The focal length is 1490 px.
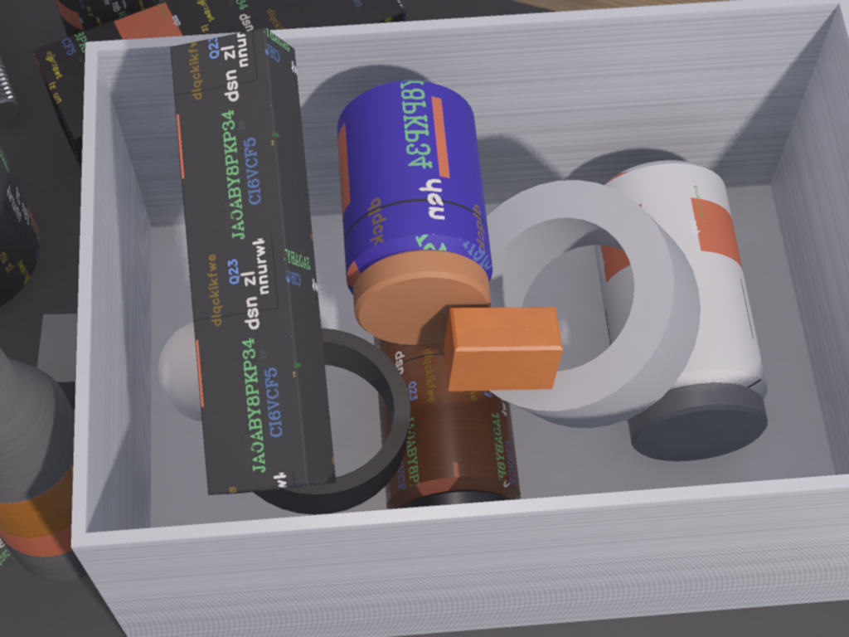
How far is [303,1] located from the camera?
87.1 centimetres

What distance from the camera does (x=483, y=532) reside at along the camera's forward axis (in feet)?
2.093

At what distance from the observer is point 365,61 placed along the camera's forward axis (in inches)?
29.76

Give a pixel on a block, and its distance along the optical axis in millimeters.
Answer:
[502, 348], 672 millimeters

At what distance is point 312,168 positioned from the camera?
83.8cm

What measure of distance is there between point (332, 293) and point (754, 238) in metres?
0.249

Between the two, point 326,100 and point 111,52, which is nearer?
point 111,52

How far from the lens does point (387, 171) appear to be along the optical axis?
0.695 m

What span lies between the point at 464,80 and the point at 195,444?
245 millimetres

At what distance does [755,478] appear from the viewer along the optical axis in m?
0.806

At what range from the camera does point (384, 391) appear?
75.2cm

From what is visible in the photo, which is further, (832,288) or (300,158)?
(832,288)

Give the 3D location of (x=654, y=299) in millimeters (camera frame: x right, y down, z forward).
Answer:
(107, -9, 693)

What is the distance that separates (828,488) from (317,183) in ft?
1.165

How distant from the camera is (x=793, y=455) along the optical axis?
2.665 ft

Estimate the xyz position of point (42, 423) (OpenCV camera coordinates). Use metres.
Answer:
(-0.168, 0.046, 0.655)

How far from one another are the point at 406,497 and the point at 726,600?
17.3 cm
